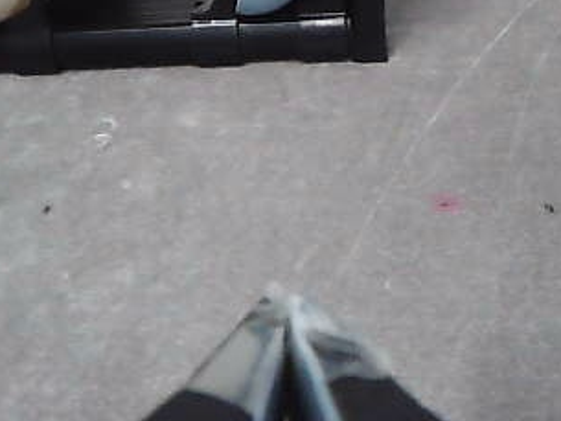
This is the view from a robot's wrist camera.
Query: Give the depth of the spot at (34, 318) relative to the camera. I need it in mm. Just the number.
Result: 292
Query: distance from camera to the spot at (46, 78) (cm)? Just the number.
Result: 41.6
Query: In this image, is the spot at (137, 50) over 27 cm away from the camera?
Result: Yes.
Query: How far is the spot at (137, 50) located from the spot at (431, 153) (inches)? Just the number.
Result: 6.4
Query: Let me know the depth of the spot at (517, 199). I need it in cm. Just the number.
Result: 30.2
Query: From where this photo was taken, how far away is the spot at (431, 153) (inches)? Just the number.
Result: 12.9
